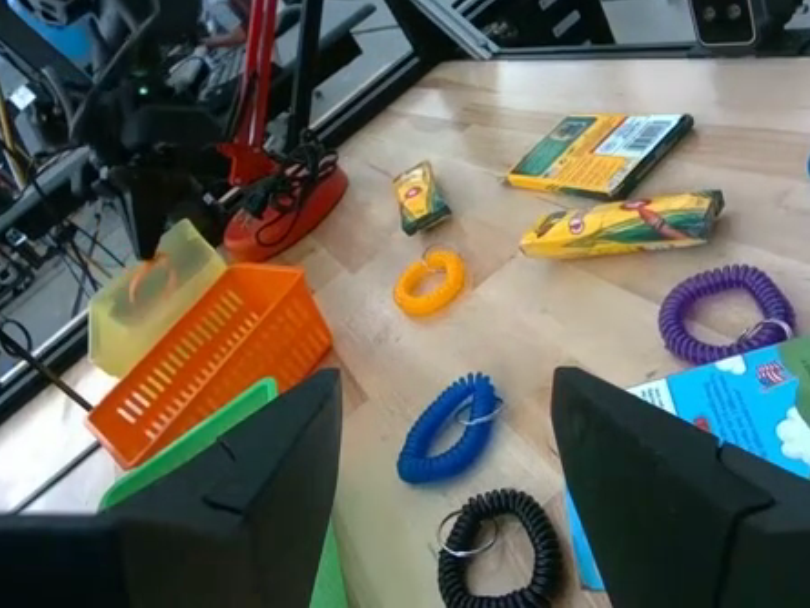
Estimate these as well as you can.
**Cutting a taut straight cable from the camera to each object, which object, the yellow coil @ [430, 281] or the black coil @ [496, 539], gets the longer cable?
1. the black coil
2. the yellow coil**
2. the yellow coil

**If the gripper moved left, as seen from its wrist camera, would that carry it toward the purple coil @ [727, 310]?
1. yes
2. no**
2. no

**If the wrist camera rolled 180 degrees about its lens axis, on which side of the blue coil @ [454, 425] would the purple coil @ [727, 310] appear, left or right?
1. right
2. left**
2. left

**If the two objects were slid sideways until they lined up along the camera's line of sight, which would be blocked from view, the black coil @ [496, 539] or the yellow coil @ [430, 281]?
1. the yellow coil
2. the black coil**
1. the yellow coil

